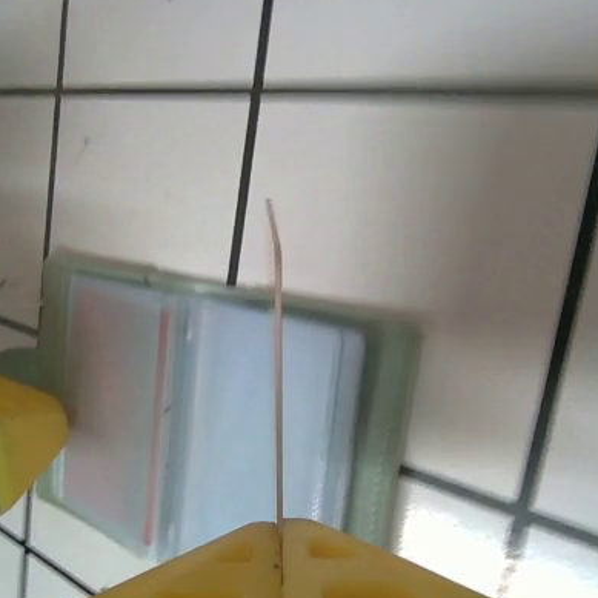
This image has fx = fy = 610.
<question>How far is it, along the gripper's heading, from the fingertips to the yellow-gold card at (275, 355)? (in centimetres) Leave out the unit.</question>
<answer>9.1</answer>
